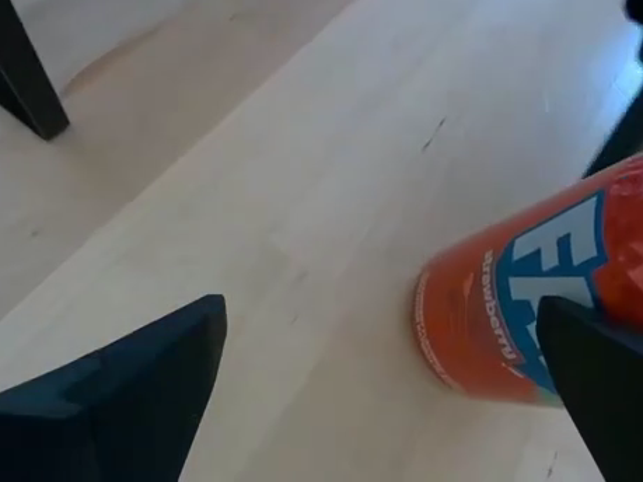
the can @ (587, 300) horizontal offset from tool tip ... right: 4.5cm
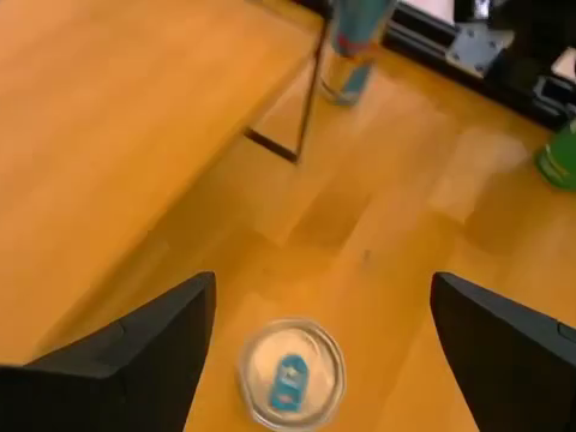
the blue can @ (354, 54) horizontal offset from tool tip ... right: 5.6cm
